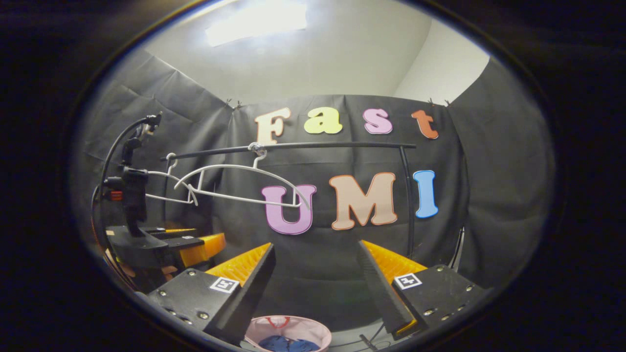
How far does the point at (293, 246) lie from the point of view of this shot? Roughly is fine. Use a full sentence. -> The distance from the camera to the point at (293, 246) is 74 centimetres.
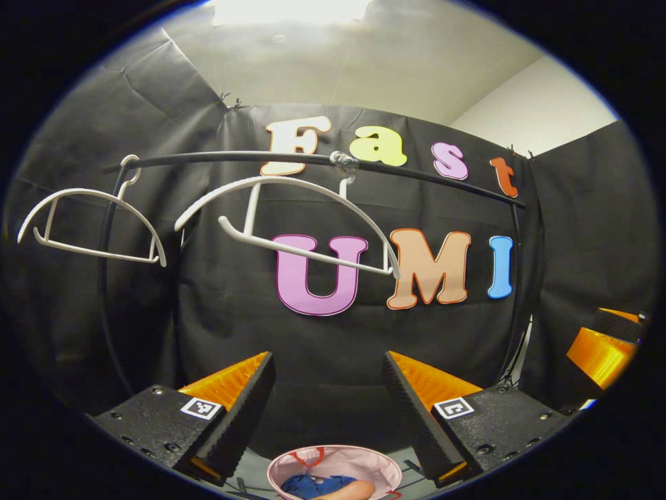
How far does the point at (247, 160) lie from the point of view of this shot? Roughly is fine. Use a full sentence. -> The distance from the camera to the point at (247, 160) is 28 centimetres.
